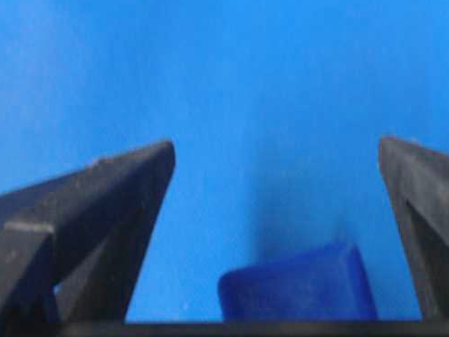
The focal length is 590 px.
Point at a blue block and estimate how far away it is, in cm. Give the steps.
Pixel: (294, 291)
Edges: (218, 284), (367, 280)
Apparent size = sqrt((367 - 218)^2 + (284 - 280)^2) = 149 px
True size: about 4.0 cm
Depth = focal length * true size / apparent size = 590 * 4.0 / 149 = 15.8 cm
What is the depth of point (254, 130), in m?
0.218
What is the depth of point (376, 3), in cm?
23.0
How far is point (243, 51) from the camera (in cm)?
22.7
